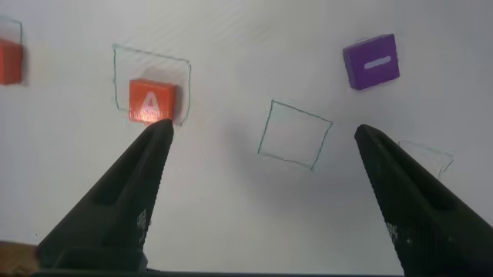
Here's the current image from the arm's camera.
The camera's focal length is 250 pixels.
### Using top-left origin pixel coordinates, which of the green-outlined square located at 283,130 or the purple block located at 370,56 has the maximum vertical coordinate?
the green-outlined square

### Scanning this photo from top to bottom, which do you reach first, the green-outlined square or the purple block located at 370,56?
the purple block

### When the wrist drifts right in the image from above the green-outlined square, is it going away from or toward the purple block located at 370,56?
toward

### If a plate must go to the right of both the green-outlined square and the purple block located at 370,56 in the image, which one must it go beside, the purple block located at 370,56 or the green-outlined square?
the purple block

